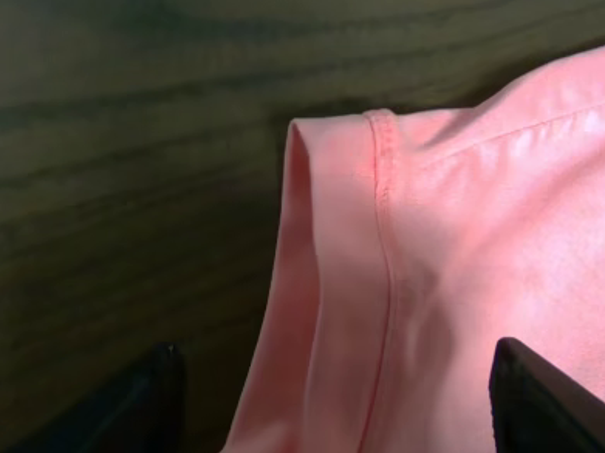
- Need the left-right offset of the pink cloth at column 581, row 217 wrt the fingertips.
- 6.9 centimeters right
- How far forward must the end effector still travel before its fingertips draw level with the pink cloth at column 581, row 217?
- 4.8 centimeters
